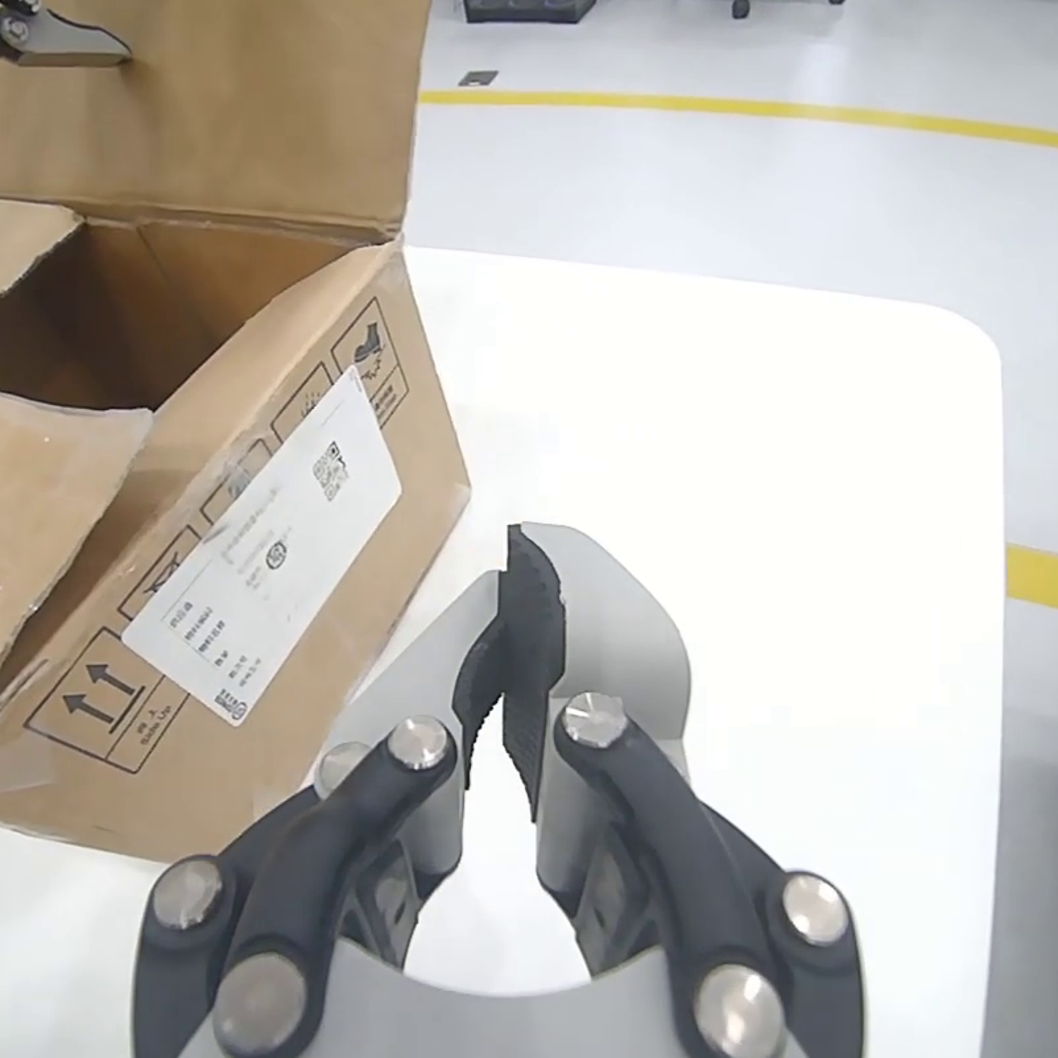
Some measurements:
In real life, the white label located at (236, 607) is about 12.5 centimeters long.
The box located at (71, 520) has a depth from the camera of 16.6 centimeters.
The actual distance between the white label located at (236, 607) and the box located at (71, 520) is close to 6.8 centimeters.
